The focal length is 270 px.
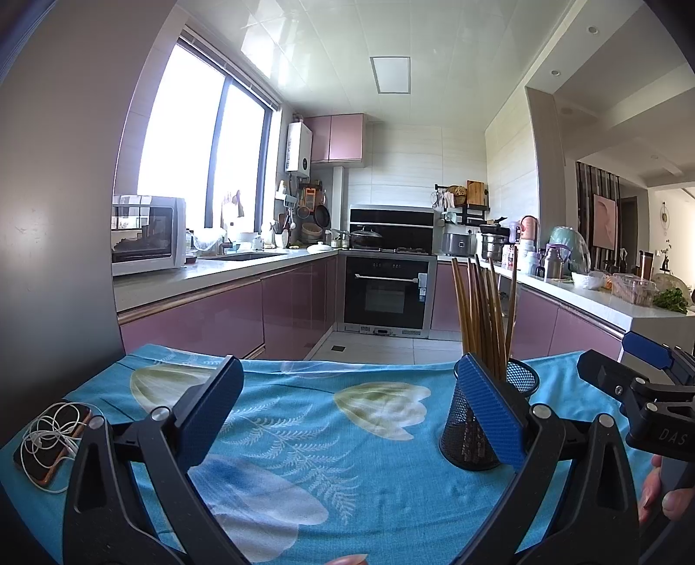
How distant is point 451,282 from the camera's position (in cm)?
229.6

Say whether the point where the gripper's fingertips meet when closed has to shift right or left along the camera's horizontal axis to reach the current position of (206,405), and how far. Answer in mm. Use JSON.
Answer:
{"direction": "left", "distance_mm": 49}

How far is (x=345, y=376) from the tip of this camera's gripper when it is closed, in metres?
0.271

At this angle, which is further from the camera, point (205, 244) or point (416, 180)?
point (416, 180)

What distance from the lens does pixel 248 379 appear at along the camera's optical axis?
0.353 meters

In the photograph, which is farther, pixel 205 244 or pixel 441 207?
pixel 441 207

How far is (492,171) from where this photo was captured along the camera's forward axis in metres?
2.420

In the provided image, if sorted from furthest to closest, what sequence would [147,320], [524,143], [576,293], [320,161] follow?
[320,161] → [524,143] → [576,293] → [147,320]

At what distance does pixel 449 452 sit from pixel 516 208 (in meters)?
2.231

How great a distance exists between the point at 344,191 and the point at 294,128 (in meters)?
0.911

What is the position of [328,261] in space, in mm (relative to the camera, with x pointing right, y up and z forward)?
(-187, 161, 2269)

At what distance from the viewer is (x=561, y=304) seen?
79.3cm

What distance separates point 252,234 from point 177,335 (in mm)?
1455

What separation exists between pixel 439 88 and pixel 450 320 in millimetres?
2131

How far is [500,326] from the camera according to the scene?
0.256 m

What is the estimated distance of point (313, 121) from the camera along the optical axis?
2.605 m

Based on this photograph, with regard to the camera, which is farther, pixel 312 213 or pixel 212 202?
pixel 312 213

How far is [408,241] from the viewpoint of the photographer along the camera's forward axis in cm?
270.4

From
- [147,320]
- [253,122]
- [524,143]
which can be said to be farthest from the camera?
[253,122]

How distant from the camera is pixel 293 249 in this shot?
2259mm

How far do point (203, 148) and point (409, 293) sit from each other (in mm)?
2060

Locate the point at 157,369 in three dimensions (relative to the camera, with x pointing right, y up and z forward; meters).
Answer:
(-0.307, -0.142, 0.328)

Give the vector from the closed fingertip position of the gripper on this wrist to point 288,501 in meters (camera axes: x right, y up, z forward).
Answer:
(-0.052, -0.152, 0.033)

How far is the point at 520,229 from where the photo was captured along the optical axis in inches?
64.04

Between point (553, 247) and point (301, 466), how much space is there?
1499 millimetres

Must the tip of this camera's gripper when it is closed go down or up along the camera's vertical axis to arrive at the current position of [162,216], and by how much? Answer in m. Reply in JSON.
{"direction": "up", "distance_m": 0.245}

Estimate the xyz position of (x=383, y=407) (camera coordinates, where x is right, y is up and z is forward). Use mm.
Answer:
(43, -164, 318)
